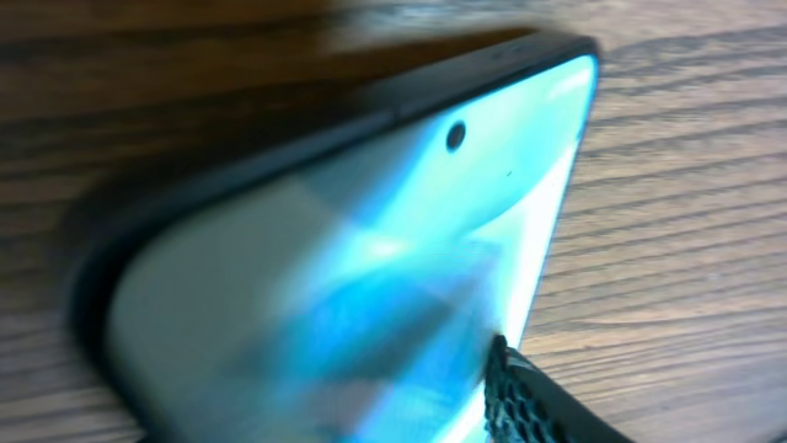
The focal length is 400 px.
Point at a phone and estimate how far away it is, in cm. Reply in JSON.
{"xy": [301, 281], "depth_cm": 6.9}
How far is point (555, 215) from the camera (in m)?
0.091
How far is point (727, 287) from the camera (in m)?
0.135
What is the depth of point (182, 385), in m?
0.072
